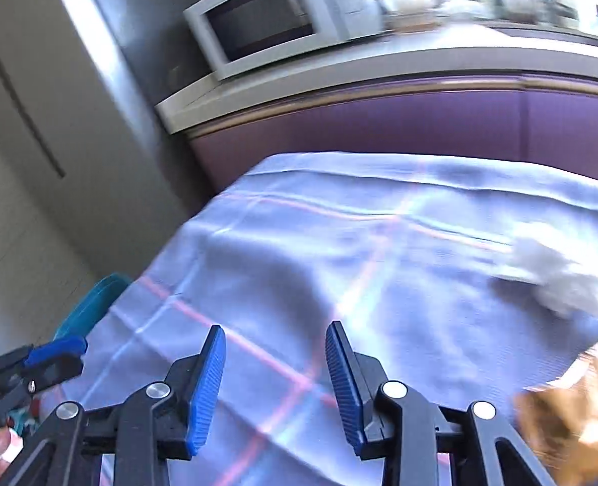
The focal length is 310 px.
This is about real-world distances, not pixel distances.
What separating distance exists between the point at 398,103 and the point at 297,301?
16.51 inches

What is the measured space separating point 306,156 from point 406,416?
0.36 meters

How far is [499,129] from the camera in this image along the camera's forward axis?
0.43 m

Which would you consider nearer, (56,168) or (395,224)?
(395,224)

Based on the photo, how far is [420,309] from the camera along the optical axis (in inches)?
7.29

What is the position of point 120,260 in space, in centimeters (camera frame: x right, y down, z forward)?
(-69.0, 6.3, 106.3)

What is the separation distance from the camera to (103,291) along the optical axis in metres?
0.46

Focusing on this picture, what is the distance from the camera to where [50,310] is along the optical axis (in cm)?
106.1

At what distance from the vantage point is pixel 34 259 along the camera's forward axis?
100.7 centimetres

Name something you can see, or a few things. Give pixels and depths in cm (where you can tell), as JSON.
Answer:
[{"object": "white crumpled wad", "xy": [559, 276]}, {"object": "brown shiny wrapper", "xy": [594, 417]}, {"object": "white microwave", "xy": [282, 14], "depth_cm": 57.8}, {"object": "purple cabinet", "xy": [423, 135], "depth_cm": 50.2}, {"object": "grey fridge", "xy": [35, 75]}]

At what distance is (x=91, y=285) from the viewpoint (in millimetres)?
1279

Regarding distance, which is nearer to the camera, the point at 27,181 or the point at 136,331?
the point at 136,331

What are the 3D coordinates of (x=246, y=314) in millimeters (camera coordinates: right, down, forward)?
(-39, 54, 228)

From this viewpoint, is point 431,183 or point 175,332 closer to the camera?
point 175,332

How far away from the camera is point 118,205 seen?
2.663ft

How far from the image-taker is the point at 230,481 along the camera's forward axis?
0.449ft

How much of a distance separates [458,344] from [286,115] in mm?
521

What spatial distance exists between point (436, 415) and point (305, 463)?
106 millimetres
